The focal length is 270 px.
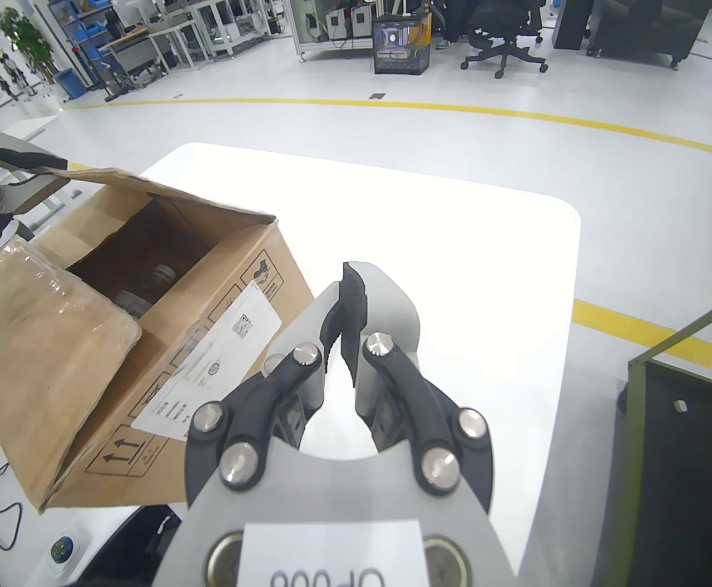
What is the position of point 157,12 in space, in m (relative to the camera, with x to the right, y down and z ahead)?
(-2.846, -4.247, 3.727)

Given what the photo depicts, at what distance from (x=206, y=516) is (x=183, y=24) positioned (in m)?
5.678

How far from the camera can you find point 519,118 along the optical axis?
1635mm

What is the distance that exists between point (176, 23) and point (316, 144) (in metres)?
4.086

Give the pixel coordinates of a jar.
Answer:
[159, 278]

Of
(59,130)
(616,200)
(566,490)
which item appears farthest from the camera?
(59,130)

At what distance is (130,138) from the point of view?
8.710 ft

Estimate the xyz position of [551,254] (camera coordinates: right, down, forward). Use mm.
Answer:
(282, -42, 342)

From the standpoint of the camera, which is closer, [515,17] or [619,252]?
[619,252]

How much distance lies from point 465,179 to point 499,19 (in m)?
1.820

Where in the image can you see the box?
(183, 333)

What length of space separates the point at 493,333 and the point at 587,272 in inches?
39.87

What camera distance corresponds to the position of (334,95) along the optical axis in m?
2.306

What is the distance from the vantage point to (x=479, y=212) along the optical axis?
16.11 inches

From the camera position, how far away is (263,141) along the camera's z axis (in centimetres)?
203.3

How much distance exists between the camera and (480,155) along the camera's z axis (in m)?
1.480

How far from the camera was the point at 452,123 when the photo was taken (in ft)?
5.658

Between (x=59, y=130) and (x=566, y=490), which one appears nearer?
(x=566, y=490)

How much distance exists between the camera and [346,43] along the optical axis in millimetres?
2703
